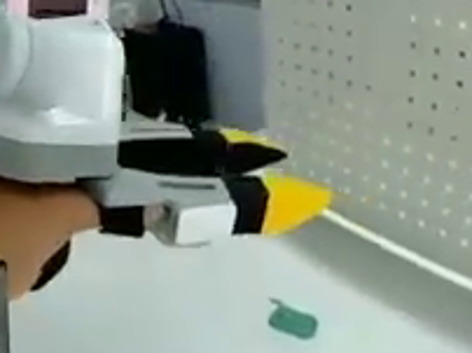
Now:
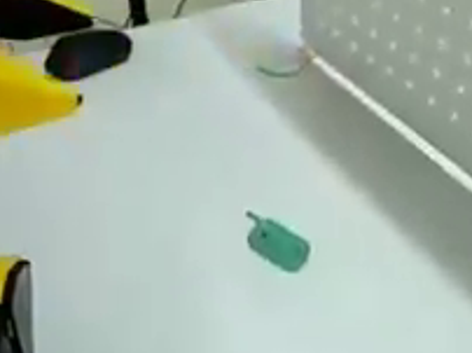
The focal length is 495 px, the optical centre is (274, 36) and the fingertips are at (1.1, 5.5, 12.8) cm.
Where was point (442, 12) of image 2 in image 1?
[383, 142]
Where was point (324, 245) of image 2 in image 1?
[327, 319]
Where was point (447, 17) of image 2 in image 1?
[387, 145]
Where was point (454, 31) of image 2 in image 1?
[393, 155]
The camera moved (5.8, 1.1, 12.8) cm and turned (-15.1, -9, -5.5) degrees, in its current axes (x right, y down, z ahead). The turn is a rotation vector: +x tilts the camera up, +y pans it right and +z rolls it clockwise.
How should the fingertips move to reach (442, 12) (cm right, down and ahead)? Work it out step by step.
Same point in image 1: (383, 142)
Lens distortion: too large to triangulate
Estimated depth ≈ 34.0 cm
Right of the camera ≈ 12.1 cm
Down from the camera ≈ -1.7 cm
From the fingertips = (right, down, depth) − fingertips = (12.1, -1.7, 34.0) − (1.1, 5.5, 12.8) = (11.0, -7.2, 21.2) cm
If I closed now, would that point be between the fingertips? no
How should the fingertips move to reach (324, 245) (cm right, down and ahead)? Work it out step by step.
Same point in image 1: (327, 319)
Lens distortion: too large to triangulate
Estimated depth ≈ 30.9 cm
Right of the camera ≈ 3.3 cm
Down from the camera ≈ 14.0 cm
From the fingertips = (right, down, depth) − fingertips = (3.3, 14.0, 30.9) − (1.1, 5.5, 12.8) = (2.2, 8.5, 18.1) cm
If I closed now, would that point be between the fingertips? no
